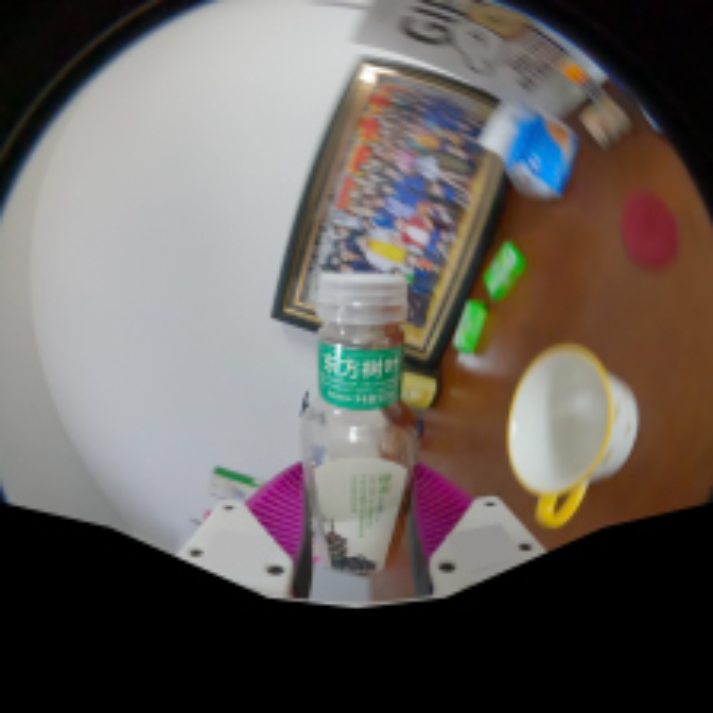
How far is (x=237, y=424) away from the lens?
72.8 centimetres

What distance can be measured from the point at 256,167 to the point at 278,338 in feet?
1.278

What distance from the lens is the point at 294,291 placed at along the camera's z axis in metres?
0.512

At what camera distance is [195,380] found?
0.664 metres

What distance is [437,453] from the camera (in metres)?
0.443

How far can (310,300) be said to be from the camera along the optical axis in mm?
524

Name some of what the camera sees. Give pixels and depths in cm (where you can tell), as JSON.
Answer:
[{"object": "yellow handle", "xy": [561, 507], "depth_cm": 14.2}, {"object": "colourful picture board", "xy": [409, 186], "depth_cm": 41.1}, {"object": "clear plastic water bottle", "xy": [364, 431]}]

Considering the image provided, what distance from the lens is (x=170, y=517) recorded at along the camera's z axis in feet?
3.546

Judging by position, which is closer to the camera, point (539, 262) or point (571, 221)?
point (571, 221)

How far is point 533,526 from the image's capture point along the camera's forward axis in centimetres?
19.8

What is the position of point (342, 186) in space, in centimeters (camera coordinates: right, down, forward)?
(-2.8, -29.8, 42.7)

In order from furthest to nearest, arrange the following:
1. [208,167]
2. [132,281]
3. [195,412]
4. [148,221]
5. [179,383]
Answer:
[195,412]
[179,383]
[132,281]
[148,221]
[208,167]

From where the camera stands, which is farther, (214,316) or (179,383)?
(179,383)

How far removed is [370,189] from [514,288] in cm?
28.9

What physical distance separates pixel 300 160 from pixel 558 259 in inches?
19.10

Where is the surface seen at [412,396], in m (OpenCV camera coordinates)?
(0.096, 0.074, 0.488)

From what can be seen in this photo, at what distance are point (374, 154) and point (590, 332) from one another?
432 mm

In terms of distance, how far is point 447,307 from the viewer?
19.06 inches
